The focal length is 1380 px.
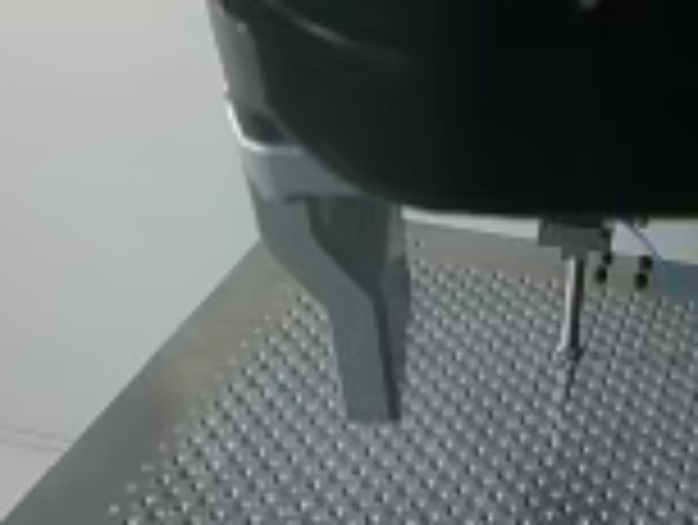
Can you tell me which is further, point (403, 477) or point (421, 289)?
point (421, 289)

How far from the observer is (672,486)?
0.773m

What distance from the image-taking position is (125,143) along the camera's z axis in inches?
66.32

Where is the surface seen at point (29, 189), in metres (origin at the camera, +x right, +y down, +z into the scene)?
(-0.382, -0.087, 1.761)

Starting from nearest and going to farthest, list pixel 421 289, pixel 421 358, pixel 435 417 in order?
pixel 435 417
pixel 421 358
pixel 421 289

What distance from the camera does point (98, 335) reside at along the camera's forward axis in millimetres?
1833

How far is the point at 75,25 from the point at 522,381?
0.933 m

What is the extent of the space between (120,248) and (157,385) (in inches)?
35.66

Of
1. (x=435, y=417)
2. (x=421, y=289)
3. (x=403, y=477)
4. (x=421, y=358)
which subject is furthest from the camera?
(x=421, y=289)

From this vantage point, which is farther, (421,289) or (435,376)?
(421,289)

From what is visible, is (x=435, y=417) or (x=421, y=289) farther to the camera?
(x=421, y=289)

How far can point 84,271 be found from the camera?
1.794 meters

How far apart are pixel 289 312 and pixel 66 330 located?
959mm

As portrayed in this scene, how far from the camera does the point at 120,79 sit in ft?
5.404

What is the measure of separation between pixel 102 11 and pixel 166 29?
76 mm

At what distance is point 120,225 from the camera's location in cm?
174.2

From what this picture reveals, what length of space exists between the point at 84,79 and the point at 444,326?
856 millimetres

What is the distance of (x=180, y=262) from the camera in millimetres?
1736

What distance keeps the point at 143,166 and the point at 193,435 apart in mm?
910

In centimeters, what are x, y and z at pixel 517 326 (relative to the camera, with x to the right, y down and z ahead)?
(11.3, 4.3, 93.1)

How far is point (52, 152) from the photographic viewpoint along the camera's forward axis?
1.727 metres

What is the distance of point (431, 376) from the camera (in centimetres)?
87.7

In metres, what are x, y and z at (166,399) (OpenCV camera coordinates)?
(-0.109, 0.083, 0.856)
